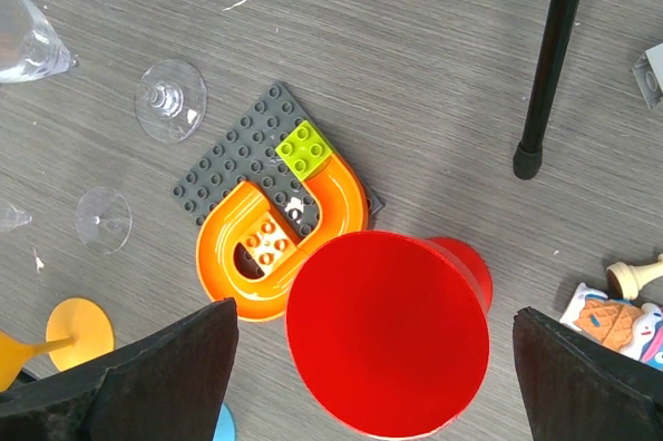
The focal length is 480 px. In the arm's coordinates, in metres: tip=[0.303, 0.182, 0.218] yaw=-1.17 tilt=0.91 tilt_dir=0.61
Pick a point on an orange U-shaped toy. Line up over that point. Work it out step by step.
Orange U-shaped toy: at (244, 221)
Where the gripper would land: (404, 299)
Gap right in the image ≈ -0.148 m
Gap up in the image ≈ 0.043 m
Image right, in the arm's axes = (cos(yaw), sin(yaw)) = (cos(-1.17), sin(-1.17)) = (0.390, -0.921)
Image up, in the arm's axes = (-sin(yaw), cos(yaw)) = (0.921, 0.390)
Move = gap right × image right + gap up × image up = -0.148 × (0.390, -0.921) + 0.043 × (0.921, 0.390) = (-0.018, 0.153) m
Goal = tip + move = (0.303, 0.182) + (-0.018, 0.153) = (0.285, 0.335) m
Distance to move = √((-0.018)² + 0.153²) = 0.154 m
Lined up to begin with (within 0.02 m)? 0.154 ≥ 0.02, so no
